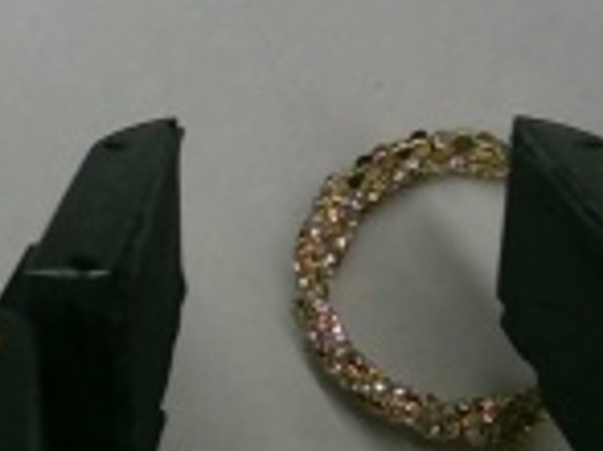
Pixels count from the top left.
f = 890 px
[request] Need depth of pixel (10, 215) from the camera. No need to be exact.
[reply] 6 inches
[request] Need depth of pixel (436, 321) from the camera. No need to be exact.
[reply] 5 inches
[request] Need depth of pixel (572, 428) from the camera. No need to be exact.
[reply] 3 inches
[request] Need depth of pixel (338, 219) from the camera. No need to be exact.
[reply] 5 inches
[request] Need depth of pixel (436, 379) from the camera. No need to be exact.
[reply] 5 inches
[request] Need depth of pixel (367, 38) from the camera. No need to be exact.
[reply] 6 inches
